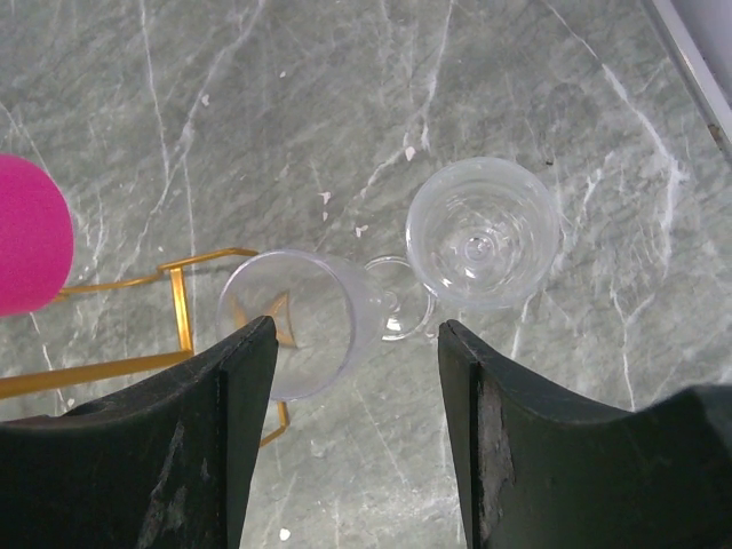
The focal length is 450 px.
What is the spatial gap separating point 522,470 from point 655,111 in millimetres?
342

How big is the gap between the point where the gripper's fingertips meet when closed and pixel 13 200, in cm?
16.2

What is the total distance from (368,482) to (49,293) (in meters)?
0.268

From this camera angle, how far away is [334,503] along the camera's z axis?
371mm

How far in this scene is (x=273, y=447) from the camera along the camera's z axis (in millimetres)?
384

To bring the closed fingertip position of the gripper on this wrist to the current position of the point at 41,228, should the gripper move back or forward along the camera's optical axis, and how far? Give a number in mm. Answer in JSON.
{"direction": "forward", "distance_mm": 49}

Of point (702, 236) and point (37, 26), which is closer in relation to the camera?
point (702, 236)

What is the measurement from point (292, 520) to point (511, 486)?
1.191ft

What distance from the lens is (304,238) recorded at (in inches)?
15.04

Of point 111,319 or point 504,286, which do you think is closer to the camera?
point 504,286

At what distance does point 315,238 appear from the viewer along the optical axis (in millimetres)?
379

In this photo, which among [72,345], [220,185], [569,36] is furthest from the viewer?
[72,345]

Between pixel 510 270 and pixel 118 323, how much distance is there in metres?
0.357

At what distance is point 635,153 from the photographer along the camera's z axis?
32.4cm

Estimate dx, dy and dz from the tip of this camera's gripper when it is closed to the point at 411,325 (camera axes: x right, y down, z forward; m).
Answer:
(0.032, 0.026, 0.210)

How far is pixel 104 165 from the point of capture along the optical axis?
427 millimetres

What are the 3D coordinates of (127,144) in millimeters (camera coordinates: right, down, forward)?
(-234, -120, 422)

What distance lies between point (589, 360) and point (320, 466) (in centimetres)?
22.9

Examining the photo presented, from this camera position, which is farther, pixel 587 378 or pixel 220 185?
pixel 220 185

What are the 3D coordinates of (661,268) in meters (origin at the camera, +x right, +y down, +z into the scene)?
(0.206, -0.002, 0.319)

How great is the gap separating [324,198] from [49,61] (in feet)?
1.067

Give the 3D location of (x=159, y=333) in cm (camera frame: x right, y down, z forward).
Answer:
(-19.8, 5.7, 41.1)

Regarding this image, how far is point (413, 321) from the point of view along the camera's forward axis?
14.12 inches

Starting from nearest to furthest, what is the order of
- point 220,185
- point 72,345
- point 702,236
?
point 702,236
point 220,185
point 72,345

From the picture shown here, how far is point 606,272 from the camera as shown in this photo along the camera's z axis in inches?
12.90

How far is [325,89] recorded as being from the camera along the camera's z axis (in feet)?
1.241

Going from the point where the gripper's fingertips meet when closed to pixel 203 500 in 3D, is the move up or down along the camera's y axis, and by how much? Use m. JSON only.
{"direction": "down", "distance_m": 0.025}
